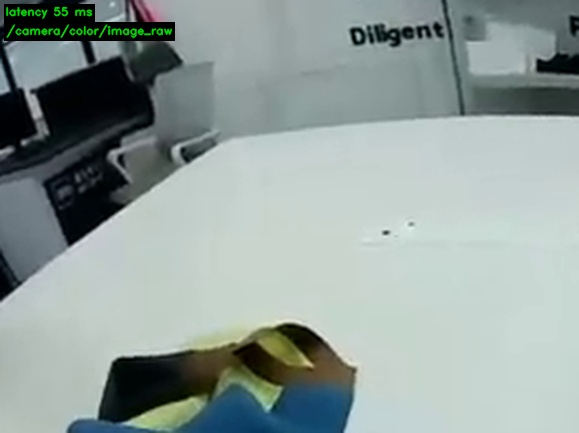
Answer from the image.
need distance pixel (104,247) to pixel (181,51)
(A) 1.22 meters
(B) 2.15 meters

B

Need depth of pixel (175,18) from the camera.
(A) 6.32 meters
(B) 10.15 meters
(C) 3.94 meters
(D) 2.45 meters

D

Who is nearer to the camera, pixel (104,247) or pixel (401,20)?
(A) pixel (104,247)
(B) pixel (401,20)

A

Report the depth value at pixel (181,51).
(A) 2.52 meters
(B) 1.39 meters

A

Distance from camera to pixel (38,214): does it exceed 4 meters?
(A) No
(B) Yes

A

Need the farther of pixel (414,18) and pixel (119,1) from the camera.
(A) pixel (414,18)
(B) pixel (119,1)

B

